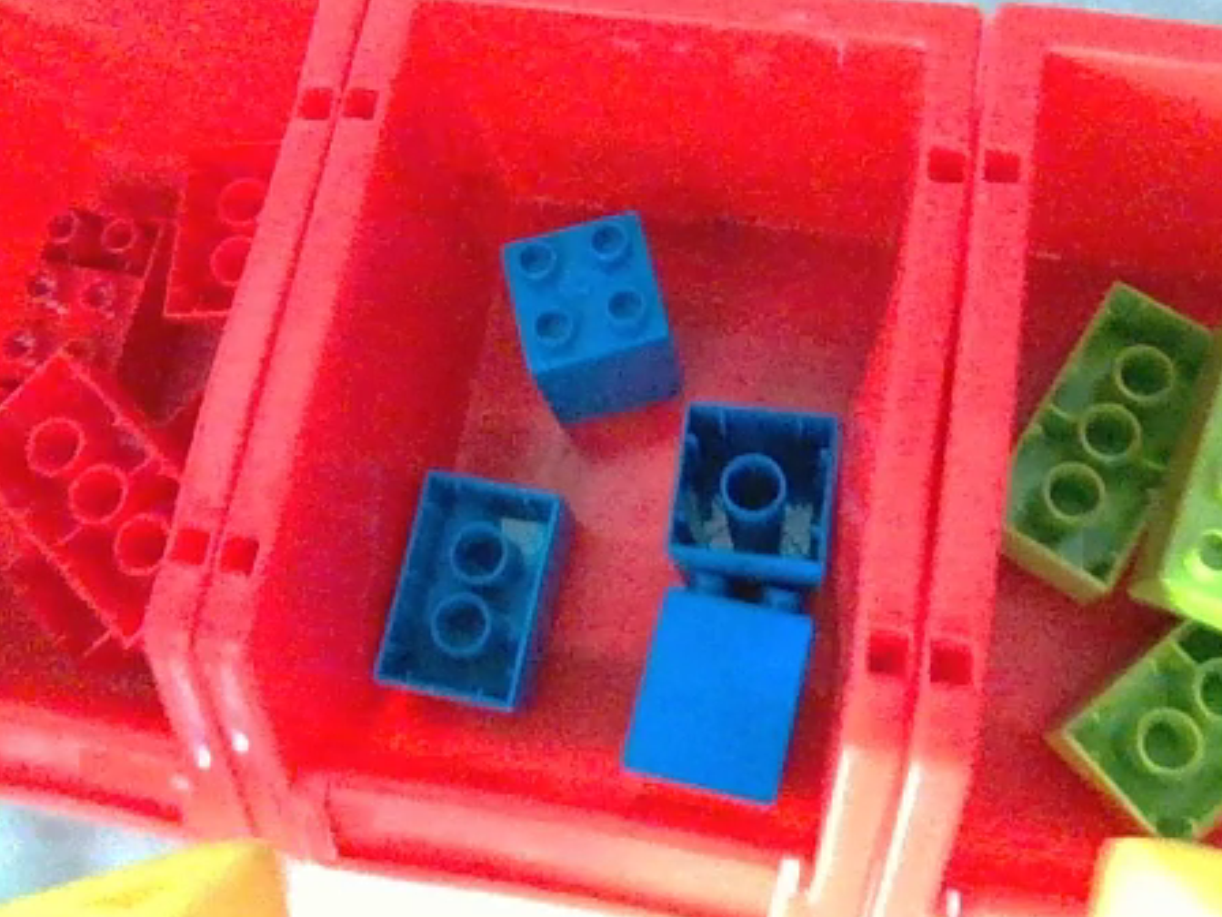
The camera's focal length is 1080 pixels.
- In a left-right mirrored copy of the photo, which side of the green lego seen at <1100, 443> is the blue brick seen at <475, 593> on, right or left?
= right
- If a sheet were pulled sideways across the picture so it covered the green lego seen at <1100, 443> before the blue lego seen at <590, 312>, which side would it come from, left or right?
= right
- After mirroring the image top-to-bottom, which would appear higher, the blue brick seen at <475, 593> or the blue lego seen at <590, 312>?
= the blue brick
